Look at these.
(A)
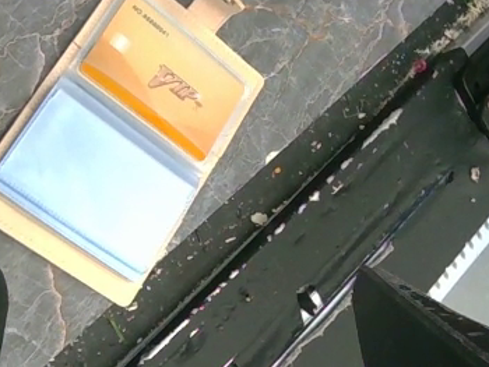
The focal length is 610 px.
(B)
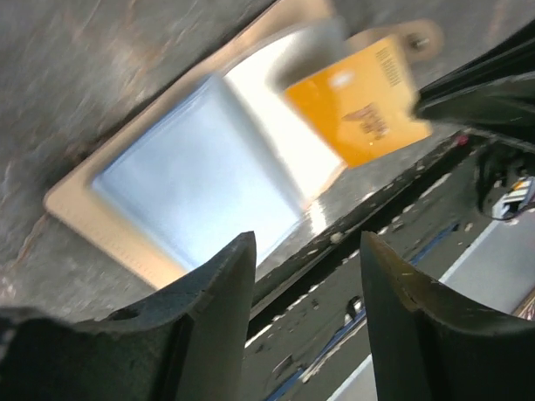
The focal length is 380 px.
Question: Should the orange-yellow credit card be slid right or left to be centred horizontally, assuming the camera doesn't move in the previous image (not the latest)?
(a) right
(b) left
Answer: a

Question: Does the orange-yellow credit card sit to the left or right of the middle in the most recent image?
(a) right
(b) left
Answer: a

